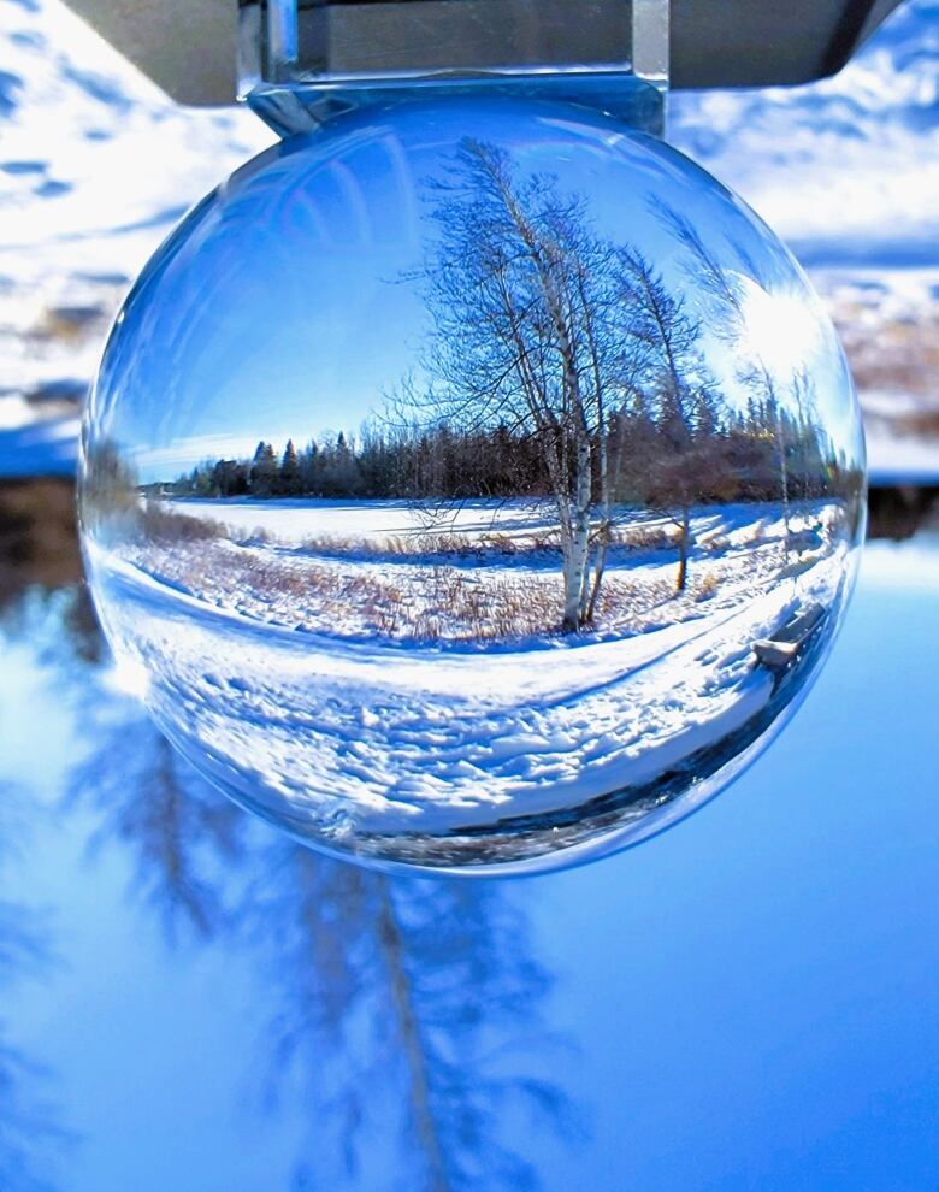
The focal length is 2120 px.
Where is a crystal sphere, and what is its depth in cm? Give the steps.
Pixel: (472, 483)
Endpoints: (87, 543), (857, 423)
Size in the image = sqrt((857 - 87)**2 + (543 - 423)**2) = 779 px
Real size ~ 8.0 cm
Distance from the camera = focal length * real size / size in the image = 2120 * 8.0 / 779 = 21.8 cm
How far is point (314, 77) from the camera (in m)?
0.24
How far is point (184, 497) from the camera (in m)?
0.22
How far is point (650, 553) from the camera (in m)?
0.21
